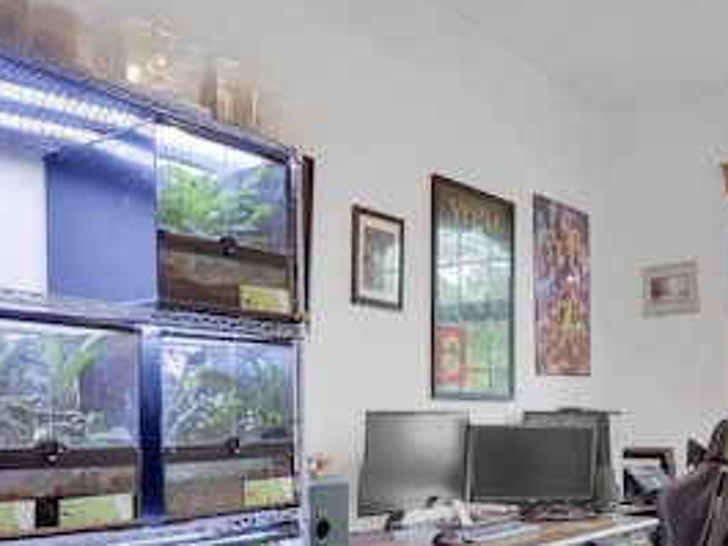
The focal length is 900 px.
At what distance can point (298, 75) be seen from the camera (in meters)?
3.46

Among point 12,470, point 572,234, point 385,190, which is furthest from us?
point 572,234

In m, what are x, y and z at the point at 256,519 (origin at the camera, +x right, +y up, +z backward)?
(-0.29, -0.68, -2.45)

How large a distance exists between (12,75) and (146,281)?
0.55 meters

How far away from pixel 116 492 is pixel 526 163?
3.16 m

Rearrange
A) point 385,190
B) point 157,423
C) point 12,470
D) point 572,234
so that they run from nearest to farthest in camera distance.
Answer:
point 12,470
point 157,423
point 385,190
point 572,234

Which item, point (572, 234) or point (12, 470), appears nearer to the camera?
point (12, 470)

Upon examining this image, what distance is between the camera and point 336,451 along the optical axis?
3.34m

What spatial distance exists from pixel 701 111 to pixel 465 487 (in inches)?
111

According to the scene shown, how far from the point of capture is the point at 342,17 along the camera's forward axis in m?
3.69

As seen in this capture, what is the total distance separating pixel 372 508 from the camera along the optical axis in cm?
325

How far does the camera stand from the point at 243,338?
253 cm

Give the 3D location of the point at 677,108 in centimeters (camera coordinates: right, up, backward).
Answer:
(184, 95, -523)

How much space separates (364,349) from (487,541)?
92cm

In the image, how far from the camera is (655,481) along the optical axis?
4246 mm

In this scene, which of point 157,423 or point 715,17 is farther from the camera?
point 715,17

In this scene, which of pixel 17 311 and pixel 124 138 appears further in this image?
pixel 124 138

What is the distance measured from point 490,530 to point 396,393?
72 cm

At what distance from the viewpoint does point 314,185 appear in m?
3.44

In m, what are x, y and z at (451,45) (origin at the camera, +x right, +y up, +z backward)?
(0.42, 1.04, -4.28)

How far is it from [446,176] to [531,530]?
1.65 meters

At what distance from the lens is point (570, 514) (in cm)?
375

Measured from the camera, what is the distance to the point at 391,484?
10.9 feet
